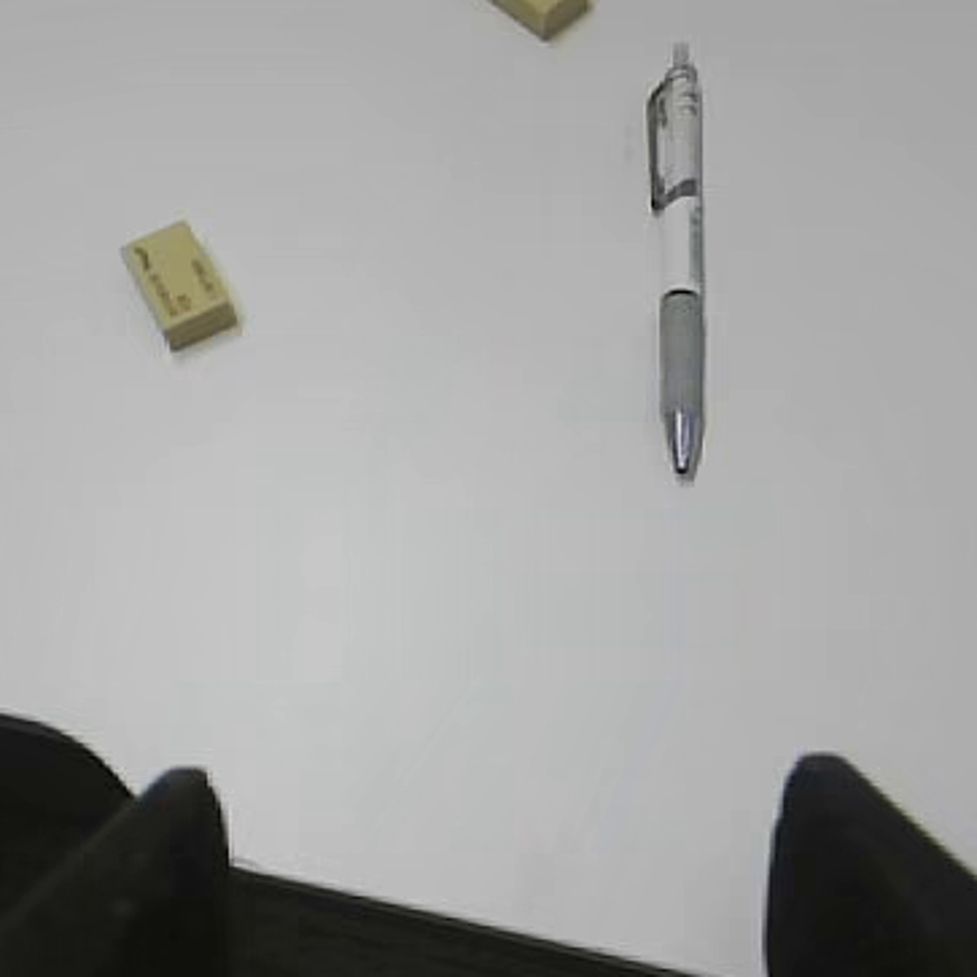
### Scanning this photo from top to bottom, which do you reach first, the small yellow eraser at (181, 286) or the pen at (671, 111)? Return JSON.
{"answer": "the pen"}

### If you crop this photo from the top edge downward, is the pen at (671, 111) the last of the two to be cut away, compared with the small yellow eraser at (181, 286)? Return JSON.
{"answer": "no"}

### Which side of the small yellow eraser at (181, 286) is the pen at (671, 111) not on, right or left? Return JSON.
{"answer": "left"}

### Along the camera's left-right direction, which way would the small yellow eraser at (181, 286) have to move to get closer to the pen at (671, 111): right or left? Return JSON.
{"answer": "right"}

